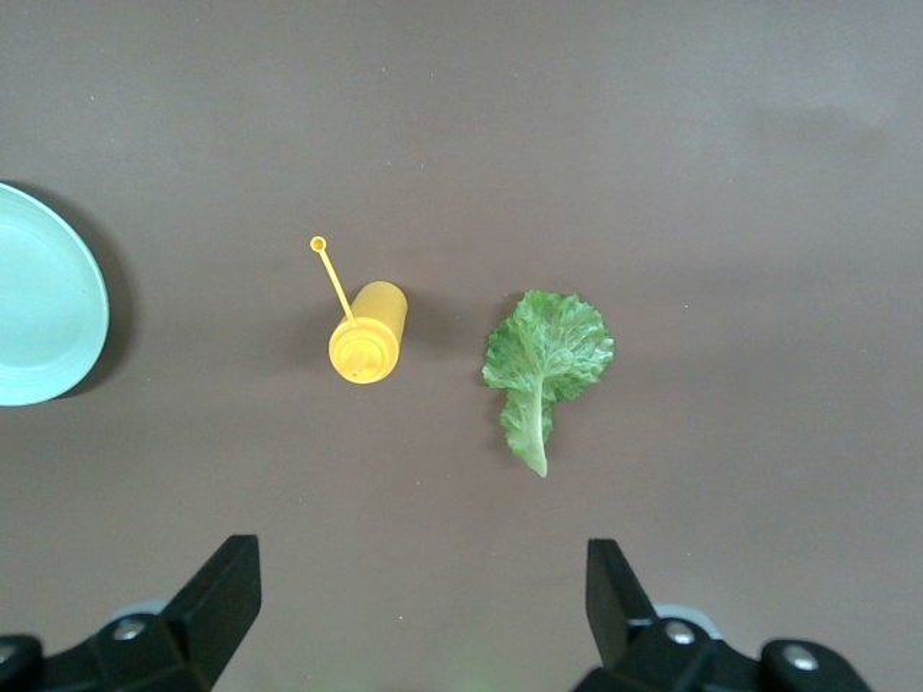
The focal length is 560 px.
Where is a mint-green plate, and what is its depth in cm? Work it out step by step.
Pixel: (52, 289)
Edges: (54, 214), (54, 397)
Span in the image = 397 - 214 = 183 px
Physical span ≈ 16.2 cm
Distance = focal length * physical span / span in the image = 560 * 16.2 / 183 = 49.6 cm
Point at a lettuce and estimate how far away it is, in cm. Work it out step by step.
Pixel: (553, 346)
Edges: (505, 427), (579, 298)
Span in the image = sqrt((579 - 505)^2 + (427 - 298)^2) = 149 px
Physical span ≈ 13.9 cm
Distance = focal length * physical span / span in the image = 560 * 13.9 / 149 = 52.2 cm
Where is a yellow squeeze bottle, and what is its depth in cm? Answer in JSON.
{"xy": [367, 335], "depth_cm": 36.7}
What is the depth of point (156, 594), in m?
0.59
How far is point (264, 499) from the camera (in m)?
0.56
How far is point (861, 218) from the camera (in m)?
0.51
